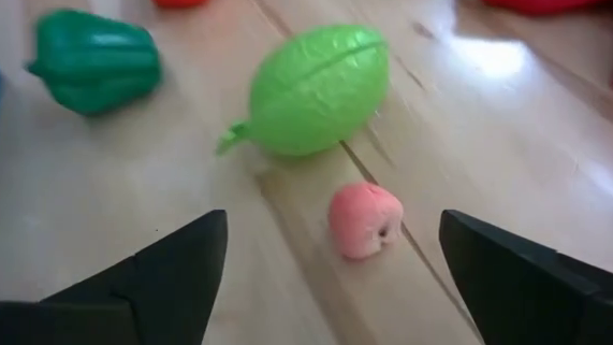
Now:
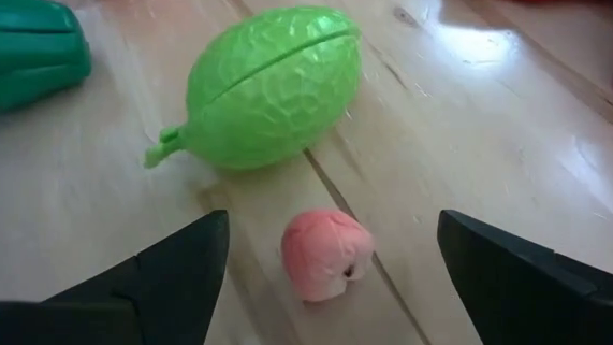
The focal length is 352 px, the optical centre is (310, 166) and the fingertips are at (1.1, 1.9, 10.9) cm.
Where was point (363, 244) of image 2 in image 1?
[396, 208]
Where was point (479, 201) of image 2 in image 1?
[493, 185]
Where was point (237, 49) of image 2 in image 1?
[294, 57]
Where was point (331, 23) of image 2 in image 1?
[365, 36]
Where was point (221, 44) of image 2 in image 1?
[280, 54]
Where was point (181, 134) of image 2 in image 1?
[248, 126]
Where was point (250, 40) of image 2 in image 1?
[303, 50]
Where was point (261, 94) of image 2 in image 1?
[314, 92]
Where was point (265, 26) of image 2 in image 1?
[313, 39]
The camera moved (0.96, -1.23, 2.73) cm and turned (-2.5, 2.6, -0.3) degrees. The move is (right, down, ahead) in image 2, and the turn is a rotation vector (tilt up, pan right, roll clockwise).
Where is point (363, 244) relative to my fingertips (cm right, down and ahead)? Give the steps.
Match in image 1: (396, 208)
Lens distortion: small
Without the rotation = (396, 208) rotated by (2.5, -2.6, 0.3) degrees = (379, 193)
Parallax in y = 193 − 244 = -51 px
Pixels from centre = 193 − 166 = 27 px
Depth = (focal length × move down − pixels from centre × move ahead) / parallax = (352 × (-1.23) − 27 × 2.73) / (-51) = (-432.96 − 73.71) / (-51) = -506.67 / (-51) = 9.9 cm
Right of the camera = (x − centre x) × depth / focal length = (363 − 310) × 9.9 / 352 = 1.5 cm
Down from the camera = (y − centre y) × depth / focal length = (244 − 166) × 9.9 / 352 = 2.2 cm
From the fingertips = (right, down, depth) − fingertips = (1.5, 2.2, 9.9) − (1.1, 1.9, 10.9) = (0.4, 0.3, -1.0) cm
Would closing now pinch that exact spot? yes
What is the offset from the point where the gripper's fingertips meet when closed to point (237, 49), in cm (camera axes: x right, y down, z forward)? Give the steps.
Match in image 1: (294, 57)
Lens distortion: small
Without the rotation = (294, 57) rotated by (2.5, -2.6, 0.3) degrees = (278, 39)
Parallax in x = 278 − 237 = 41 px
Pixels from centre = 278 − 310 = -32 px
Depth = (focal length × move right − pixels from centre × move ahead) / parallax = (352 × 0.96 − (-32) × 2.73) / 41 = (337.92 − (-87.36)) / 41 = 425.28 / 41 = 10.4 cm
Right of the camera = (x − centre x) × depth / focal length = (237 − 310) × 10.4 / 352 = -2.2 cm
Down from the camera = (y − centre y) × depth / focal length = (49 − 166) × 10.4 / 352 = -3.5 cm
From the fingertips = (right, down, depth) − fingertips = (-2.2, -3.5, 10.4) − (1.1, 1.9, 10.9) = (-3.3, -5.4, -0.5) cm
Would closing now pinch that exact spot? no
